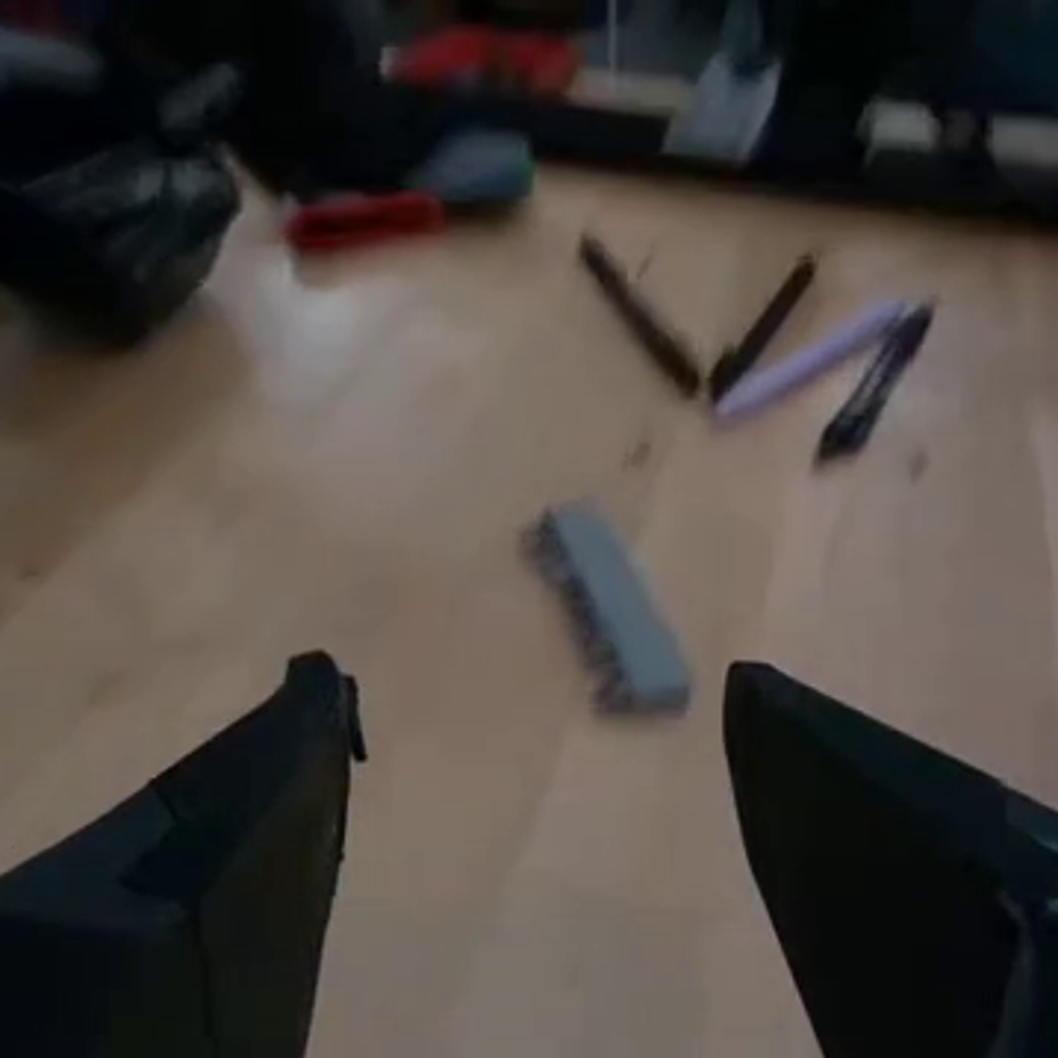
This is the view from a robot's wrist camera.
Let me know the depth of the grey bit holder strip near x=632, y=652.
27 cm
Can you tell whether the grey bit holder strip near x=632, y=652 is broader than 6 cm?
no
